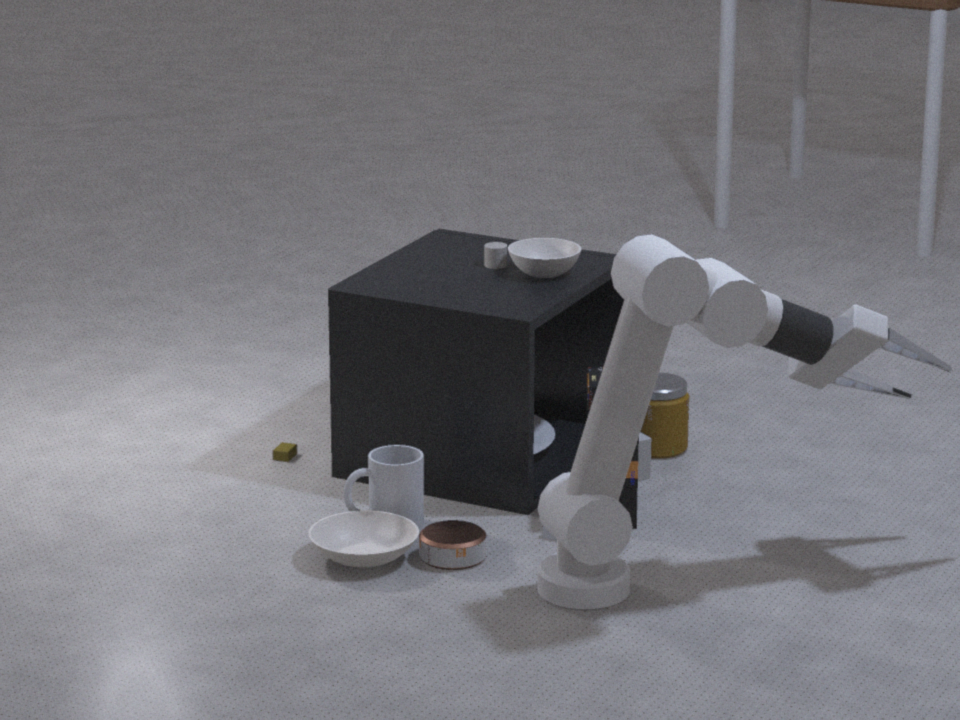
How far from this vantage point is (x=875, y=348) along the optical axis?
10.234ft

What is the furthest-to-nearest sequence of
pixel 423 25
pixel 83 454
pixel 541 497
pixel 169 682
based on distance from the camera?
pixel 423 25 → pixel 83 454 → pixel 541 497 → pixel 169 682

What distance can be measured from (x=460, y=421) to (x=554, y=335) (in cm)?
30.5

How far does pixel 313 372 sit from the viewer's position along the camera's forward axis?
3.89 metres

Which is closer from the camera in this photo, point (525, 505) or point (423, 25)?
point (525, 505)

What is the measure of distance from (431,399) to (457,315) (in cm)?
12.9

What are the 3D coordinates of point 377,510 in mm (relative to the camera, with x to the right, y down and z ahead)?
(-132, 194, 3298)

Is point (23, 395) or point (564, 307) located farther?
point (23, 395)

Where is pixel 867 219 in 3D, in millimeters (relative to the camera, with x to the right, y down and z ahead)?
(705, -256, 4663)

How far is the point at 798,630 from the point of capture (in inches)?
119.45

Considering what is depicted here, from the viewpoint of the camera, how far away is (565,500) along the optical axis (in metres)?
3.07

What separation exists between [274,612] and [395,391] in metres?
0.43

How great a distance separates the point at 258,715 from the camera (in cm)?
282.9

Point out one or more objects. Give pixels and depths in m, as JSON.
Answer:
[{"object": "bowl", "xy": [544, 256], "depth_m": 3.498}, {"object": "can", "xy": [452, 545], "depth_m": 3.186}]

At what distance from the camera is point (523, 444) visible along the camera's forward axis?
3.33 metres

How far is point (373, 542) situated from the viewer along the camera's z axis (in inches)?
128.68

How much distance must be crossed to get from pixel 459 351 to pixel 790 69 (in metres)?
2.65

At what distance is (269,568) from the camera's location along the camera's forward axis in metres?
3.20
